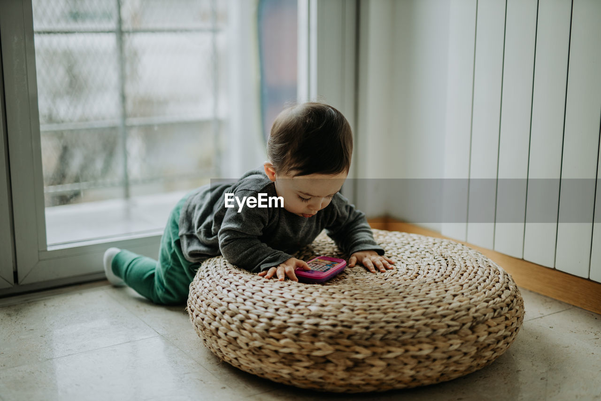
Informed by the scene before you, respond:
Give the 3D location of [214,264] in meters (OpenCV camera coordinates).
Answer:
(-0.18, 0.13, 1.14)

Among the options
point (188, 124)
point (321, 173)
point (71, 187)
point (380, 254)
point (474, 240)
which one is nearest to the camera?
point (321, 173)

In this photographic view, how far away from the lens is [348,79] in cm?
176

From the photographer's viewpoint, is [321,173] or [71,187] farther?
[71,187]

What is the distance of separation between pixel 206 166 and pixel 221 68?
42 cm

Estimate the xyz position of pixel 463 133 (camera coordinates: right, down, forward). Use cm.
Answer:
(43, -18, 148)

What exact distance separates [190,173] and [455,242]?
4.58 feet

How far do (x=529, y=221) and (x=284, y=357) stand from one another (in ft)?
2.52

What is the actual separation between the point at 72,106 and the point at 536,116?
1.59 m

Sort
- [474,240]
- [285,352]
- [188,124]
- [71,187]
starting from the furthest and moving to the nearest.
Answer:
[188,124] > [71,187] > [474,240] > [285,352]

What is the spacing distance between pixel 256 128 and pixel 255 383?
1.15 metres

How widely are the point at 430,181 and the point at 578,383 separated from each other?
32.7 inches

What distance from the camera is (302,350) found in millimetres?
848

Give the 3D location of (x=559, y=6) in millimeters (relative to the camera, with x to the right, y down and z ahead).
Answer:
(564, -422, 1202)

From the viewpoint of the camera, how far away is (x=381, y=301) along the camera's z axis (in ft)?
3.01

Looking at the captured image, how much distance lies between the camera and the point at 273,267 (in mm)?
1071

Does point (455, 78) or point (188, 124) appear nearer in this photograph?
point (455, 78)

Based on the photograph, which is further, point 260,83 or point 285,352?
point 260,83

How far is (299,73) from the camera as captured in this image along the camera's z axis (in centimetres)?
176

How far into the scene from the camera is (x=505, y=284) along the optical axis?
1025 millimetres

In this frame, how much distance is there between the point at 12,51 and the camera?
4.18 ft

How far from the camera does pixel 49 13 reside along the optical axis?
1.63 meters

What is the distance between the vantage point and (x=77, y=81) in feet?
6.66
